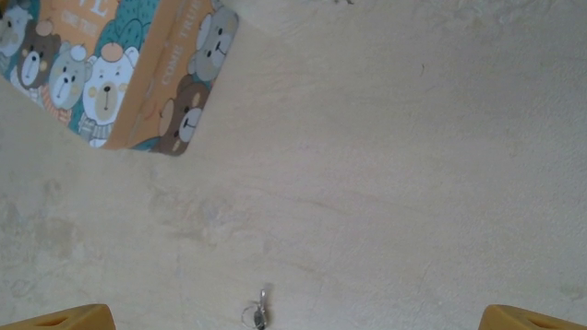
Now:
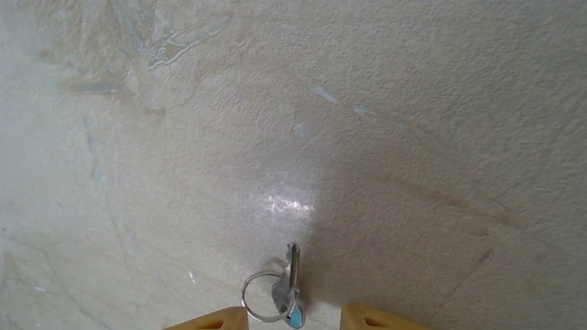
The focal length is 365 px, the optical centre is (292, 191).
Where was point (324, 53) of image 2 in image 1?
[273, 225]
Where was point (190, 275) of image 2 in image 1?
[217, 318]
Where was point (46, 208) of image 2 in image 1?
[140, 295]
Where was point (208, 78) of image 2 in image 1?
[235, 232]
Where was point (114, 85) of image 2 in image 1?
[196, 234]
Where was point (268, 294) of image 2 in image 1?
[252, 320]
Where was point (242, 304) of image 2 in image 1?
[240, 328]
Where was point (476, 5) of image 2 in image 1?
[309, 215]
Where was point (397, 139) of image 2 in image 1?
[294, 251]
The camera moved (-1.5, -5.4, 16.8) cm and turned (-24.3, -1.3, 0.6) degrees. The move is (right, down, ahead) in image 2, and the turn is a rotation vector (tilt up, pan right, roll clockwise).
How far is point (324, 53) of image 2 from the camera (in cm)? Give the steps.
Match in image 1: (273, 225)
Lens distortion: small
Without the rotation = (273, 225) rotated by (24.3, 1.3, -0.6) degrees = (280, 66)
Shift in x = 280 - 324 = -44 px
Pixels from centre = 280 - 292 = -12 px
Depth = (focal length * move right - pixels from centre * move ahead) / shift = (365 * (-1.5) - (-12) * 16.8) / (-44) = (-547.5 - (-201.6)) / (-44) = -345.9 / (-44) = 7.9 cm
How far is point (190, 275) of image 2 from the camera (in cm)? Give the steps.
Match in image 1: (217, 318)
Lens distortion: small
Without the rotation = (217, 318) rotated by (24.3, 1.3, -0.6) degrees = (230, 159)
Shift in y = 159 - 275 = -116 px
Pixels from centre = 159 - 191 = -32 px
Depth = (focal length * move down - pixels from centre * move ahead) / shift = (365 * (-5.4) - (-32) * 16.8) / (-116) = (-1971 - (-537.6)) / (-116) = -1433.4 / (-116) = 12.4 cm
